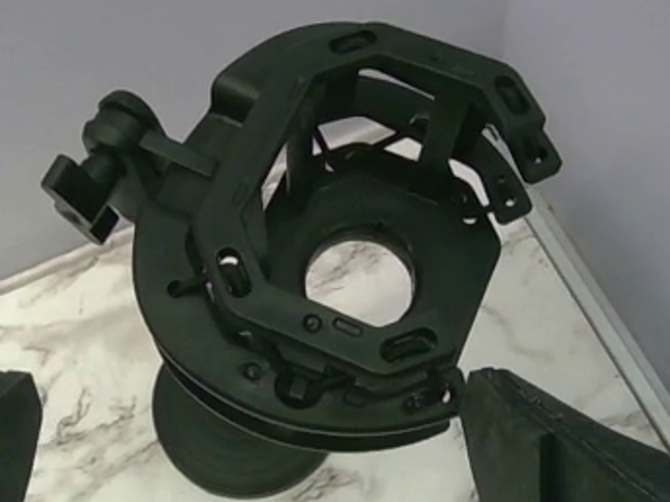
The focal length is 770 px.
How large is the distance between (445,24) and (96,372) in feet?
0.980

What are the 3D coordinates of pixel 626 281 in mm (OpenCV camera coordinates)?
(171, 18, 463)

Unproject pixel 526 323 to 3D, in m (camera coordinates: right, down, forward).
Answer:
(0.112, 0.043, 0.457)

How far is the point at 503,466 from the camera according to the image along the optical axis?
12.7cm

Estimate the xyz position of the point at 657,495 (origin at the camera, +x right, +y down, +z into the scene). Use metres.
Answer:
(0.035, 0.027, 0.084)

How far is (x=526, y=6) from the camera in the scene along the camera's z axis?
0.466m

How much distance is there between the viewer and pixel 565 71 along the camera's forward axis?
1.485ft

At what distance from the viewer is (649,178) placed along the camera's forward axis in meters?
0.417

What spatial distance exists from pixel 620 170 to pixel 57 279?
0.344 m

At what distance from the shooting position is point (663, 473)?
0.091 metres

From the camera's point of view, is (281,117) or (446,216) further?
(446,216)

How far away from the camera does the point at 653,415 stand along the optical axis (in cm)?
43.3

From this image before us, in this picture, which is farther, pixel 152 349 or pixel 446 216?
pixel 152 349

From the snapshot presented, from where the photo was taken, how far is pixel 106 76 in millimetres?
385

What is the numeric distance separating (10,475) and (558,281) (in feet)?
1.282

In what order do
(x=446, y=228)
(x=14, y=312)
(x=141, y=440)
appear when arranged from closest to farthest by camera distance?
(x=446, y=228)
(x=141, y=440)
(x=14, y=312)

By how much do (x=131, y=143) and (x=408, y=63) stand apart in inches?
2.61

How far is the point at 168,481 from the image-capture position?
1.383 ft

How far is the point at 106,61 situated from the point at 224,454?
0.708 ft

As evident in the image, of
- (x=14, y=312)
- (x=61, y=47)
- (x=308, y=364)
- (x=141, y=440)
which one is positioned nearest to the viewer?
(x=308, y=364)

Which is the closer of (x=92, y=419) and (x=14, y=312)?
(x=92, y=419)

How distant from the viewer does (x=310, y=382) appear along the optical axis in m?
0.157

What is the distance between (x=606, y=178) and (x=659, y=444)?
5.99 inches
